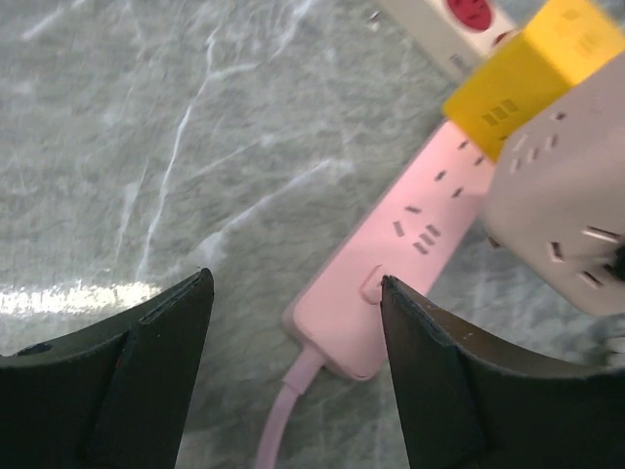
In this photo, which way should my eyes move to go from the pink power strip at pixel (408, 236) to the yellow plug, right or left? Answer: right
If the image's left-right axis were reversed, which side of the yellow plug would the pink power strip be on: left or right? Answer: right
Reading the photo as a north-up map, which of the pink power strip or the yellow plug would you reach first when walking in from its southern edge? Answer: the pink power strip
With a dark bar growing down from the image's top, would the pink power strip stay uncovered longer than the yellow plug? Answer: yes
